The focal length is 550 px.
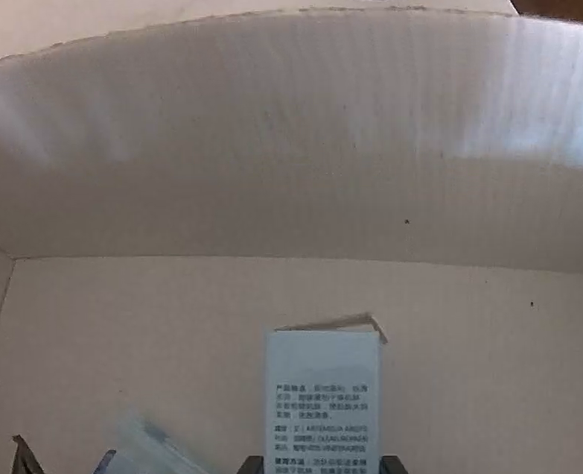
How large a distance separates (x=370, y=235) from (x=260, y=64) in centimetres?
8.0

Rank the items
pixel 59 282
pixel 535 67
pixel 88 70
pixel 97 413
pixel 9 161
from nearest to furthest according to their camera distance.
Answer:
pixel 535 67, pixel 88 70, pixel 9 161, pixel 97 413, pixel 59 282

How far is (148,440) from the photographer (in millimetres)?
176

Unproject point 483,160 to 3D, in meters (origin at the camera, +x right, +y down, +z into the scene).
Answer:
(0.053, -0.023, 0.147)

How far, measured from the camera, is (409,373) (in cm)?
18.3

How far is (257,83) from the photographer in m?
0.138

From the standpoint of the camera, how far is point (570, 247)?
0.173 m

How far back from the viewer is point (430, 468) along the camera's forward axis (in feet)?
0.542

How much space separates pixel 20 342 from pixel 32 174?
0.082 metres

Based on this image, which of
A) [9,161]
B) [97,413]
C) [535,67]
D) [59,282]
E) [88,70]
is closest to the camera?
[535,67]

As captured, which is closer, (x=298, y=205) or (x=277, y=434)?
(x=277, y=434)

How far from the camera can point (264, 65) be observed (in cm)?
13.2

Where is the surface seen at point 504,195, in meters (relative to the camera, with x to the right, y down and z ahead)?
(0.063, -0.014, 0.158)

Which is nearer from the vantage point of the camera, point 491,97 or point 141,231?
point 491,97

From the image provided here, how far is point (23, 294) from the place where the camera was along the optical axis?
0.231m

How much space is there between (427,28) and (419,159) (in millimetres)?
45

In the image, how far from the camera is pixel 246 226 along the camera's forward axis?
0.197 m

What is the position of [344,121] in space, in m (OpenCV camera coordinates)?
(0.014, -0.031, 0.145)

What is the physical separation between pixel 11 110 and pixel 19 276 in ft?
0.355

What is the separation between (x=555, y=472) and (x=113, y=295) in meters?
0.181

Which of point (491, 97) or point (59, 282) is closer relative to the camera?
point (491, 97)

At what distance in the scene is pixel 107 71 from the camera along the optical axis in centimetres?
13.8

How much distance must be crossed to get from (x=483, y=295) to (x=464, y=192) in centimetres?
4.9
